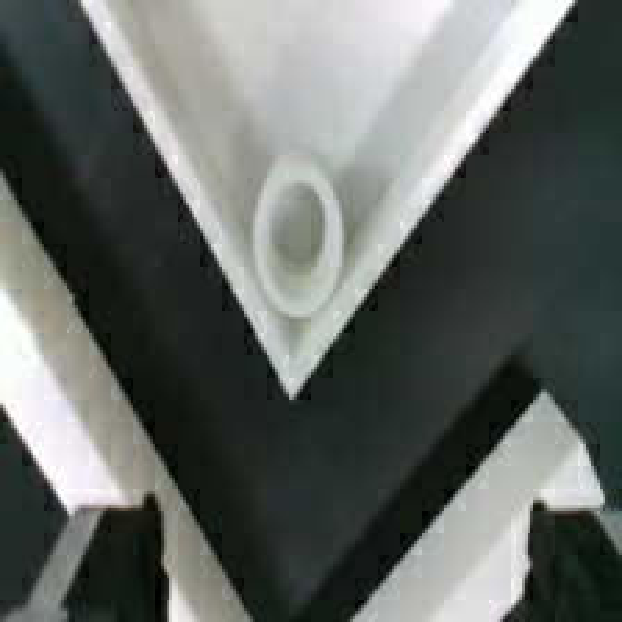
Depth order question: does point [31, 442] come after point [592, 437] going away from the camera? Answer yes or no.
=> no
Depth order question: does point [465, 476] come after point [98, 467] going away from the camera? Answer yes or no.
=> yes
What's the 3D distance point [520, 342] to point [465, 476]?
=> 4.3 cm
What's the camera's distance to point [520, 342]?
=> 19.9 cm
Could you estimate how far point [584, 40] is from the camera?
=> 17.9 cm
